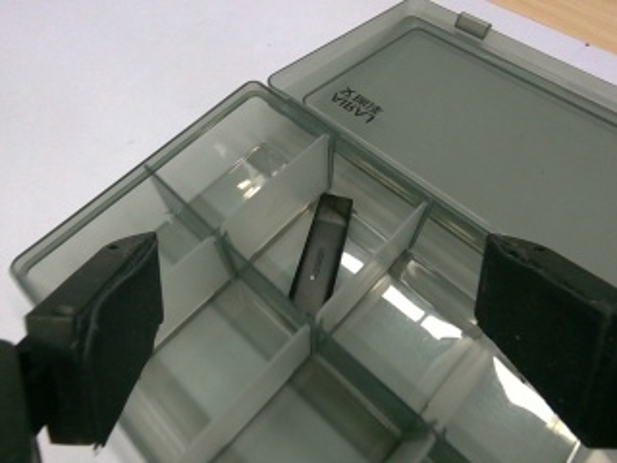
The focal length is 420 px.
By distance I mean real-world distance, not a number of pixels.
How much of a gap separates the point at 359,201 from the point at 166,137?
115 mm

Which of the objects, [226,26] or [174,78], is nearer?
[174,78]

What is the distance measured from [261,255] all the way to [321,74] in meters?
0.104

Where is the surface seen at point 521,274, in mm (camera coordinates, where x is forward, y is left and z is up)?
(81, -40, -8)

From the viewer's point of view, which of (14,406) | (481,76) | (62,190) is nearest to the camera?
(14,406)

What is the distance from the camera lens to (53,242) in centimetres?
15.6

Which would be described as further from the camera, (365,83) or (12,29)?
(12,29)

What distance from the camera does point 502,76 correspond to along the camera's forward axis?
0.241 metres

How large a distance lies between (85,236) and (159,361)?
6.0cm

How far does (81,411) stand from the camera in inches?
2.53

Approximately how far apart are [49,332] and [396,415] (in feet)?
0.439

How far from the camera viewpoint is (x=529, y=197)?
0.204m

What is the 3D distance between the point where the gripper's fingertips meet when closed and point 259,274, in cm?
5.5

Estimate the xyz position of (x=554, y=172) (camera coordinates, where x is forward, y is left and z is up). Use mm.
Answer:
(210, -119, 29)

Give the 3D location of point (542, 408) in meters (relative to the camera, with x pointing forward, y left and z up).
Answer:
(0.163, -0.088, -0.067)

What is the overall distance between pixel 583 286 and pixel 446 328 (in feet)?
0.368

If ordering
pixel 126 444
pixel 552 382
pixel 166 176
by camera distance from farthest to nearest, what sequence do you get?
pixel 166 176 > pixel 126 444 > pixel 552 382

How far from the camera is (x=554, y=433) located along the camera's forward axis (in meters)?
0.159

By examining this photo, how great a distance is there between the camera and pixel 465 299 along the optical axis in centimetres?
18.4

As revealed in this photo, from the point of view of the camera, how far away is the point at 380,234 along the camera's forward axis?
0.197m

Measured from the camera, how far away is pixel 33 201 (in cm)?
21.3

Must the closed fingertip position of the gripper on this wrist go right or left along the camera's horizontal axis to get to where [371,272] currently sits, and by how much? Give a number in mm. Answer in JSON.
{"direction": "right", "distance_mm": 22}

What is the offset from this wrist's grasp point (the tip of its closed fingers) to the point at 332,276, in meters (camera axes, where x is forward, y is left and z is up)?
(0.069, -0.008, -0.013)

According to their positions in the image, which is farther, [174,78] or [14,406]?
[174,78]

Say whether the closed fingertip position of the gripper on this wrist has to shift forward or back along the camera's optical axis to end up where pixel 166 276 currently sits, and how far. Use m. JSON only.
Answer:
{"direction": "forward", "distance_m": 0.032}

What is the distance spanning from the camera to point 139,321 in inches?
3.24

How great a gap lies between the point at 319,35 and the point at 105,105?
141 millimetres
